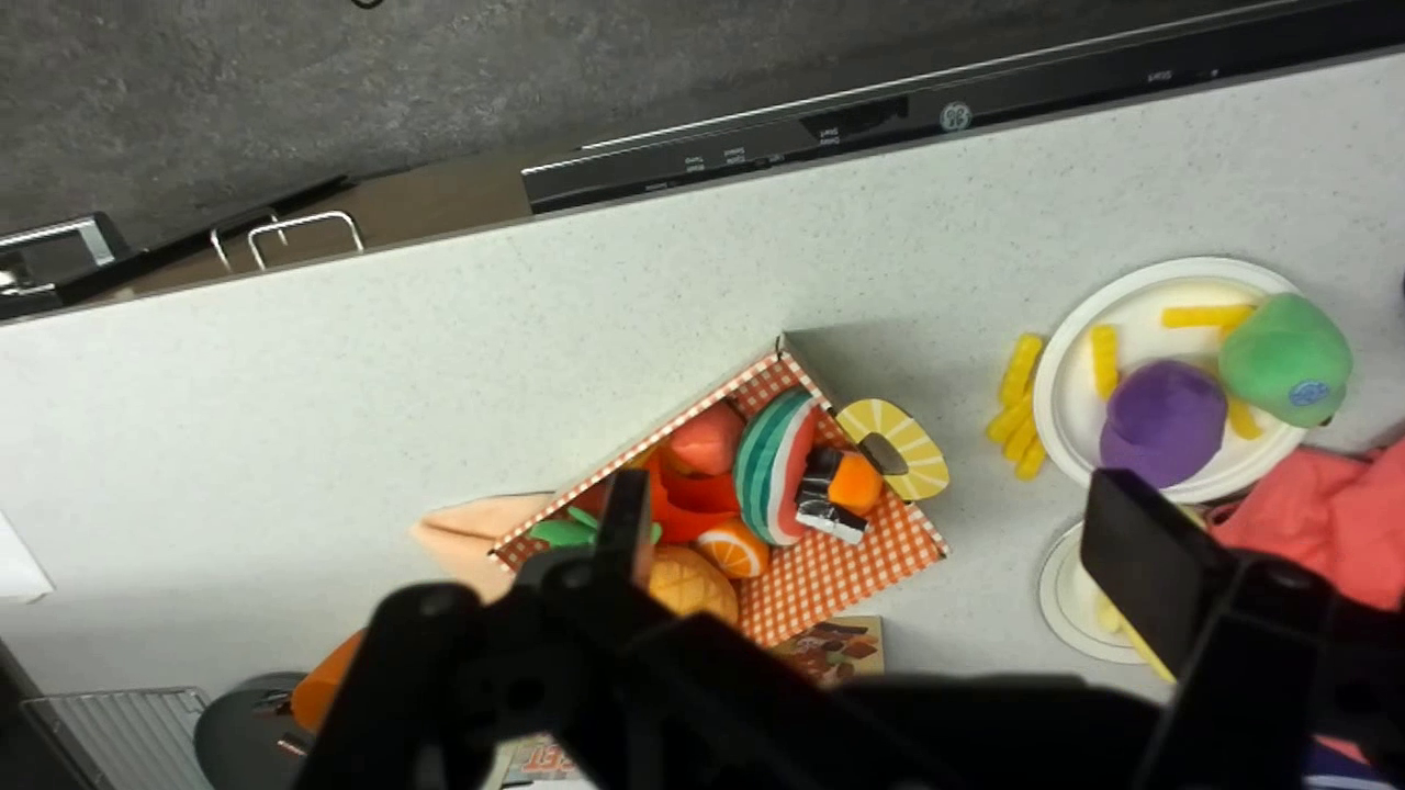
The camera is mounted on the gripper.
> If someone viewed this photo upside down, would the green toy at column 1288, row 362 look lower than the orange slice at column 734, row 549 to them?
yes
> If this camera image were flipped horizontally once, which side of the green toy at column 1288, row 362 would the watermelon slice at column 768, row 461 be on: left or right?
right
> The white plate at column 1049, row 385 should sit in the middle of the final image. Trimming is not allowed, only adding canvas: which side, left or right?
right
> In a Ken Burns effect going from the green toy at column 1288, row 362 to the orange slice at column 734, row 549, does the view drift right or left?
left
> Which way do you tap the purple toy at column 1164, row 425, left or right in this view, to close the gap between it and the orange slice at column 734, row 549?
left
